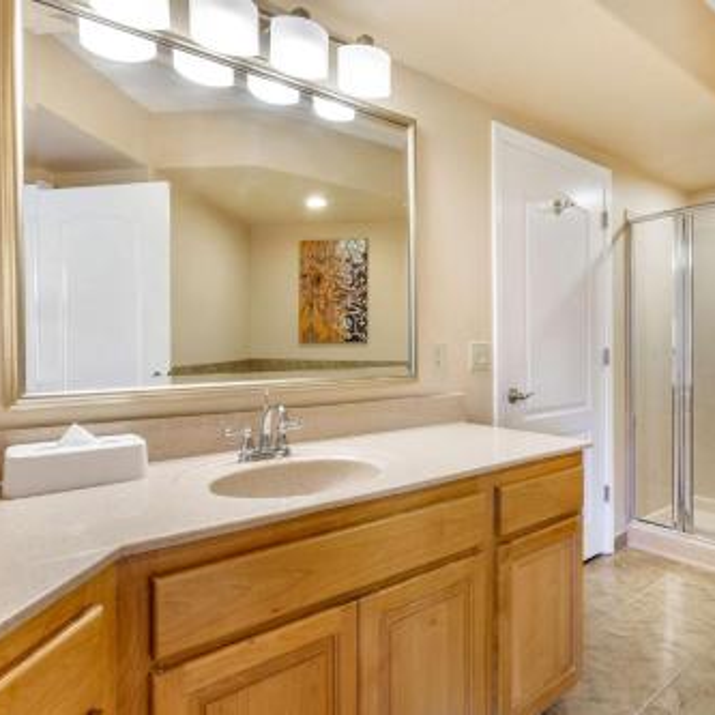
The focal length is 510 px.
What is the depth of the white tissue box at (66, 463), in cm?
105.9
